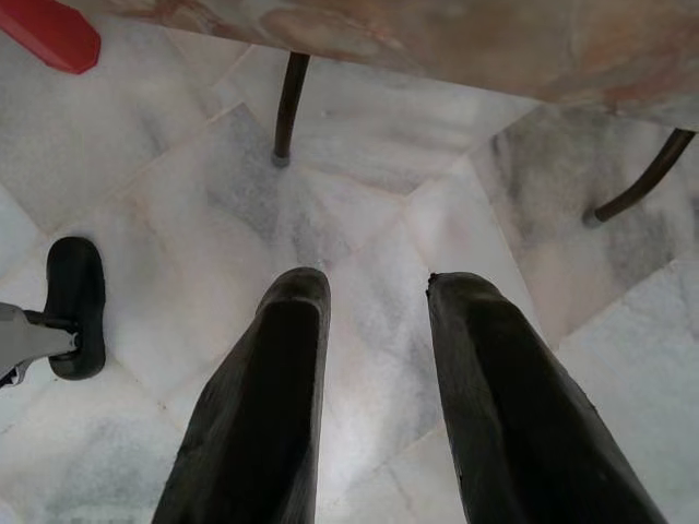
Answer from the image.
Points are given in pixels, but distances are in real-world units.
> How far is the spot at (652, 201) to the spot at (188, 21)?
That's roughly 69.8 cm.
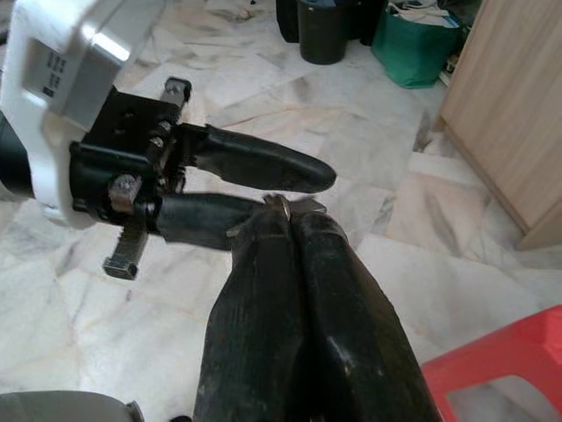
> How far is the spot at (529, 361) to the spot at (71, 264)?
That's roughly 111.1 cm.
